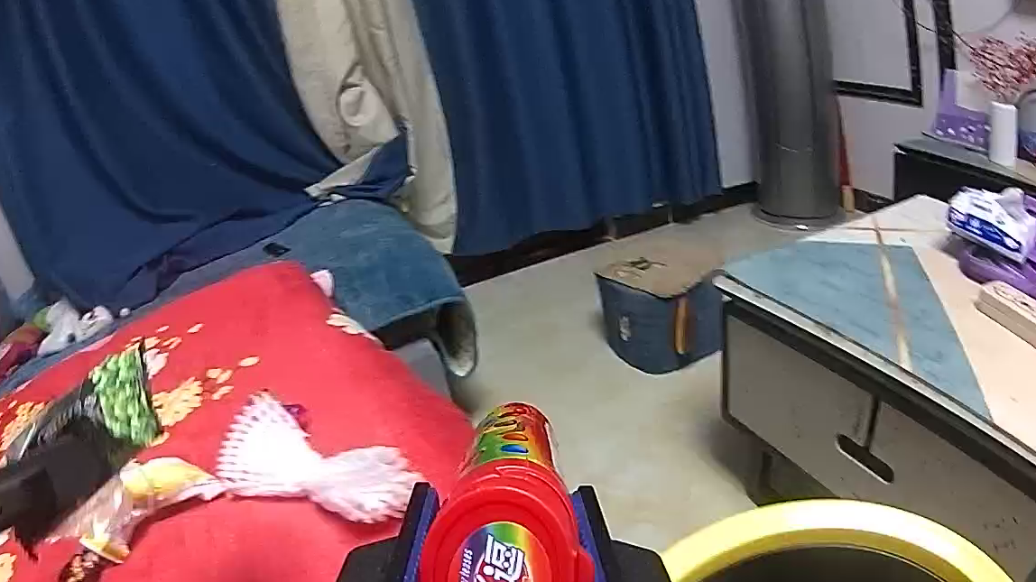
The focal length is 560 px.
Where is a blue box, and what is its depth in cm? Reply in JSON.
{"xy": [652, 314], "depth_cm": 126.5}
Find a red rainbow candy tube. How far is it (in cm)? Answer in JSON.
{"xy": [503, 541], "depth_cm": 8.8}
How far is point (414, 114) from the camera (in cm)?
164.8
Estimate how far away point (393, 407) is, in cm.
36.7
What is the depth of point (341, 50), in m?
1.44
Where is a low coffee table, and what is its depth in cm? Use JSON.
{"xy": [913, 351], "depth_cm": 52.5}
